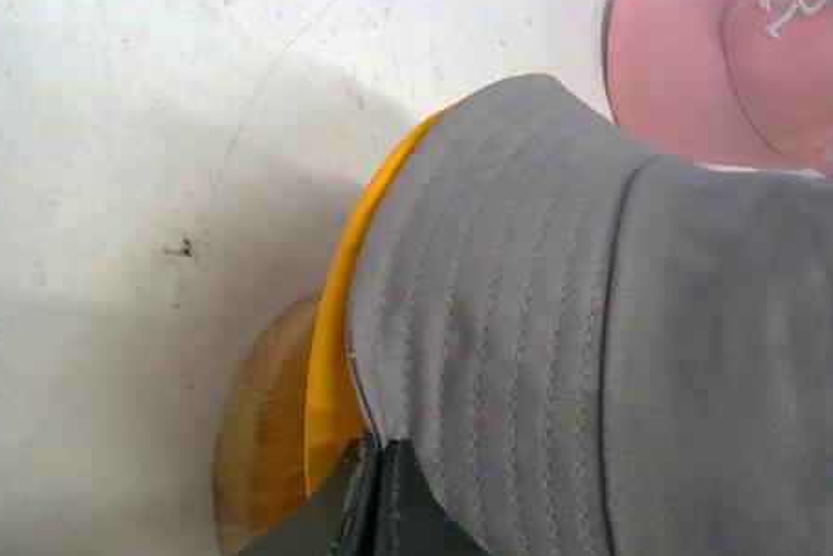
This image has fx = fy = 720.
Which is farther from the robot gripper's fingertips: the rounded wooden stand at pixel (x=261, y=433), or the light pink cap at pixel (x=828, y=55)?
the light pink cap
To get to the light pink cap at pixel (x=828, y=55), must the grey hat at pixel (x=665, y=373) move right or left in the picture?
right
With the light pink cap at pixel (x=828, y=55) as the fixed target, is the grey hat at pixel (x=665, y=373) moved down or up in the image?
up
Thinking about the light pink cap at pixel (x=828, y=55), would the grey hat at pixel (x=665, y=373) need to go farther away from the camera or closer to the camera to end up in the same spot?
farther
